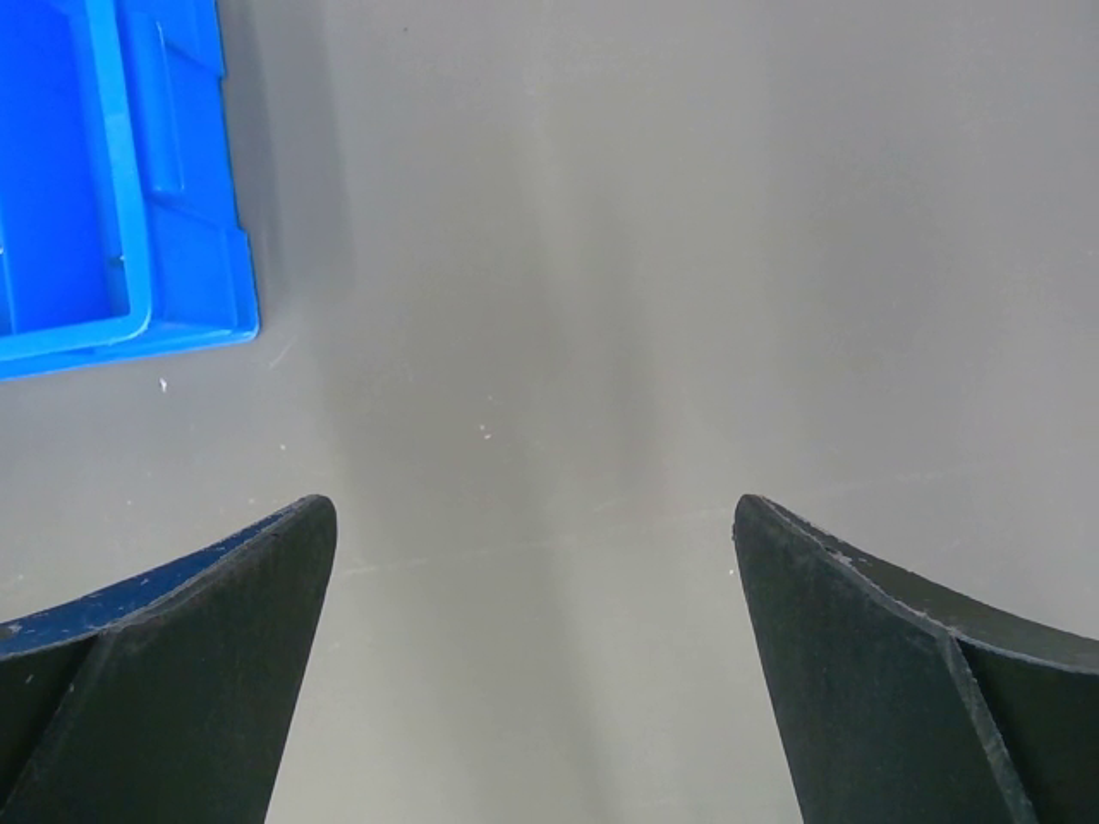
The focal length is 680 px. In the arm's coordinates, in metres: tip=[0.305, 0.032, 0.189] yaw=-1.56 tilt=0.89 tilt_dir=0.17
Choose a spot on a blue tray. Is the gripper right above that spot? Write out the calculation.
Blue tray: pixel (158, 258)
Where the gripper would land: (607, 460)
Gap right in the image ≈ -0.181 m
Gap up in the image ≈ 0.085 m
Image right, in the arm's axes = (cos(yaw), sin(yaw)) = (cos(-1.56), sin(-1.56)) = (0.011, -1.000)
Image up, in the arm's axes = (-sin(yaw), cos(yaw)) = (1.000, 0.011)
Move = gap right · image right + gap up · image up = -0.181 · (0.011, -1.000) + 0.085 · (1.000, 0.011) = (0.083, 0.182) m
Goal = tip + move = (0.305, 0.032) + (0.083, 0.182) = (0.388, 0.214) m
Distance to move = √(0.083² + 0.182²) = 0.200 m
Lined up (within 0.02 m)? 0.200 ≥ 0.02, so no
